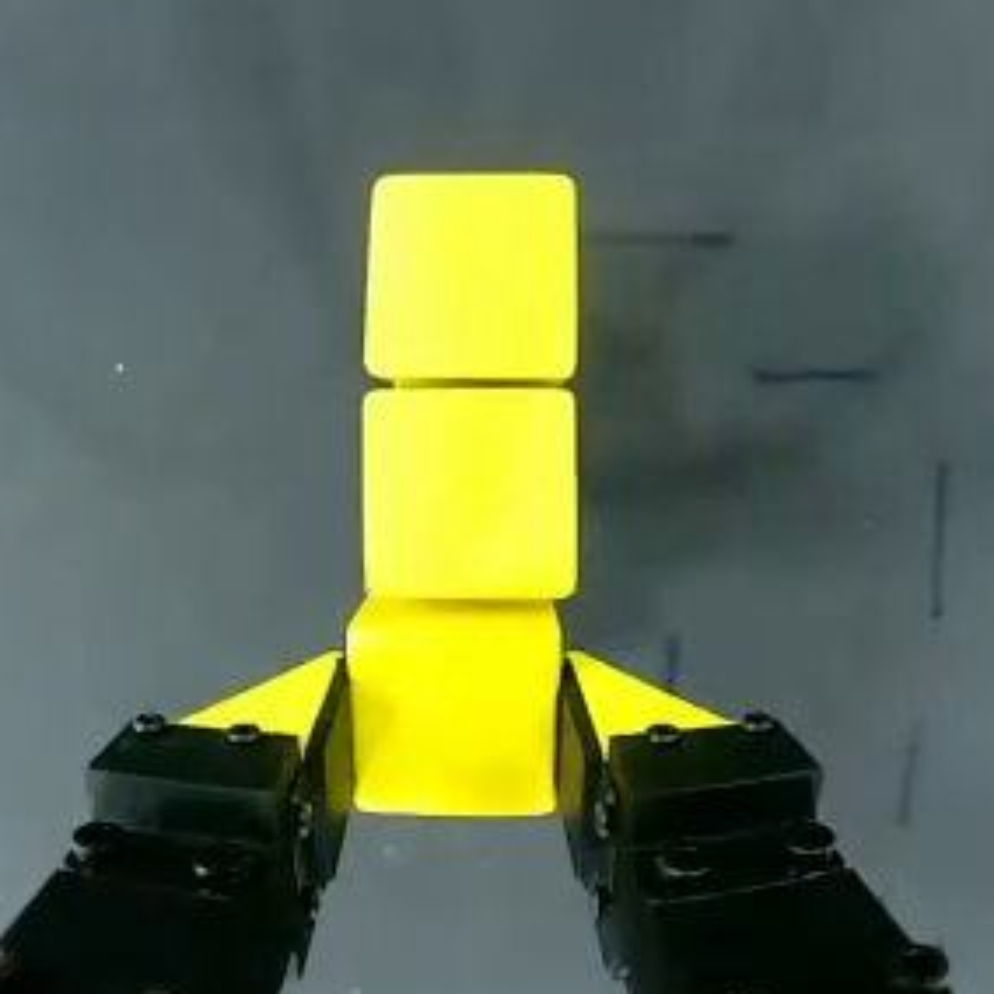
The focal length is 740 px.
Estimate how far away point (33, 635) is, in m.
0.198
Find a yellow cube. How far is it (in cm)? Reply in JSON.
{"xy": [470, 260], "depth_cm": 10.6}
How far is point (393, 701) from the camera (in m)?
0.099
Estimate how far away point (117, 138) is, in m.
0.202
